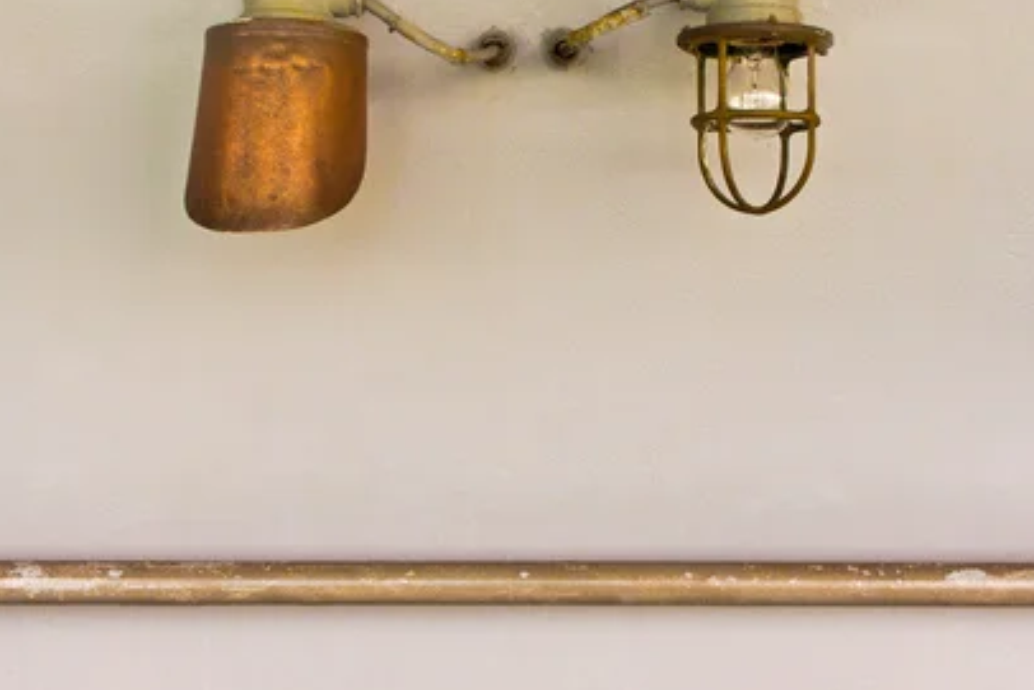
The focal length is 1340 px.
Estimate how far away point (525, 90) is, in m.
1.262
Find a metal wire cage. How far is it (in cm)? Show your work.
Position in the image: (755, 115)
Opposite edges: (755, 24), (755, 212)
Size in the image = 212 - 24 = 188 px
Actual size ≈ 16.2 cm
Depth = focal length * actual size / size in the image = 1340 * 16.2 / 188 = 115.5 cm
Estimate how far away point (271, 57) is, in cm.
112.1
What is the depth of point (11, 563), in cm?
122.3
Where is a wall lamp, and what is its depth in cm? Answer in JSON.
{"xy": [296, 64], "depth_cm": 112.3}
